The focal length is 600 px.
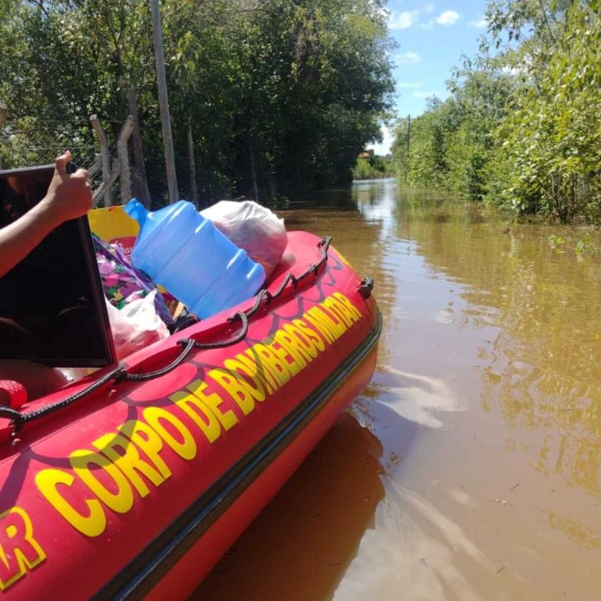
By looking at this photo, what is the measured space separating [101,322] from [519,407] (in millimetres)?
2436

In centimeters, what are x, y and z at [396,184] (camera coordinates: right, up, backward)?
(691, 838, -4306)

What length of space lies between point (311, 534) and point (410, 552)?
0.39 m

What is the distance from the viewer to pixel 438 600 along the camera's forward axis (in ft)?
6.57

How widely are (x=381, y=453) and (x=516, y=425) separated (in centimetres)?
77

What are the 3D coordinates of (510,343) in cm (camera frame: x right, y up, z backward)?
(154, -31, -439)

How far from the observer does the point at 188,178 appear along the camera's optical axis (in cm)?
1395

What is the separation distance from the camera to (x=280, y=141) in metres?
22.5

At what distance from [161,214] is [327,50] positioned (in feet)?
57.4

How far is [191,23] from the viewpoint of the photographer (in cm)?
1185

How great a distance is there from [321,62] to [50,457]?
1795 cm

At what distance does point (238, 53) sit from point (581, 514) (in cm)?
1713

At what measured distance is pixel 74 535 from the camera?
1.37 m

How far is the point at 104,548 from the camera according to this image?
1406 millimetres

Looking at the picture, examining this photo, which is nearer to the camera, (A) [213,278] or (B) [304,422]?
(B) [304,422]

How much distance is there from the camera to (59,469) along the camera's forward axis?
4.76ft

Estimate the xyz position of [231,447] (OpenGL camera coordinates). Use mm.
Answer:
(-221, -468, -1906)

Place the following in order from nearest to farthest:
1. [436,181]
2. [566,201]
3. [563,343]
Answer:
[563,343] < [566,201] < [436,181]

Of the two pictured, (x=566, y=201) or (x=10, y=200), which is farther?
(x=566, y=201)

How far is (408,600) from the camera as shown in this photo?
6.58 ft

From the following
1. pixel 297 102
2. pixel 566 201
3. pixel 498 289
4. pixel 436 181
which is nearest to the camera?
pixel 498 289

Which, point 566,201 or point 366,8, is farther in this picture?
point 366,8

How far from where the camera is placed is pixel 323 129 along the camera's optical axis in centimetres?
2359
